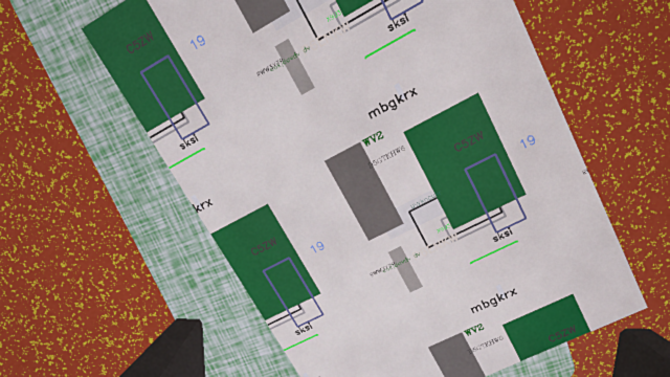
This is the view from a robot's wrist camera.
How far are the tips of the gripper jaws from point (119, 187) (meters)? 0.231 meters
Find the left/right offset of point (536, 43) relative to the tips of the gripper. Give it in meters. Right by 0.088 meters
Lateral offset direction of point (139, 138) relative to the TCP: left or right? Left
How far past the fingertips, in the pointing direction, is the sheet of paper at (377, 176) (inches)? 6.8 inches
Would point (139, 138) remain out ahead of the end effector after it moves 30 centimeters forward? No
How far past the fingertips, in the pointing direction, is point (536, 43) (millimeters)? 170 millimeters
